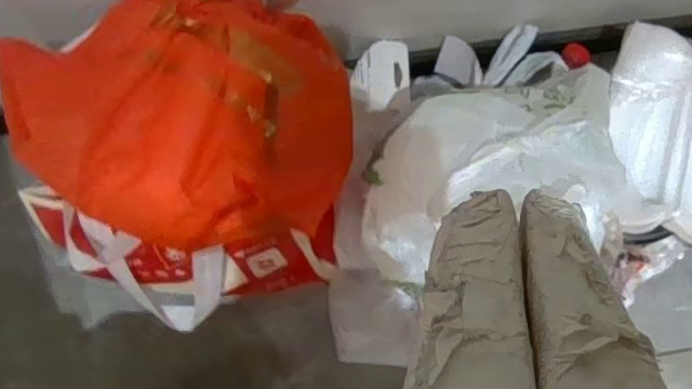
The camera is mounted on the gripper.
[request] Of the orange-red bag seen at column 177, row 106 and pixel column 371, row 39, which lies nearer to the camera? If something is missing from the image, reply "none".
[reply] the orange-red bag seen at column 177, row 106
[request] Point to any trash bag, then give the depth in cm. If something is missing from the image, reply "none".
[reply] column 487, row 156, 46.2 centimetres
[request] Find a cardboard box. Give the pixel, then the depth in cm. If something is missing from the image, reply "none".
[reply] none
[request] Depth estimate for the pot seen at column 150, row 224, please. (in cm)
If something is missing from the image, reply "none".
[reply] none
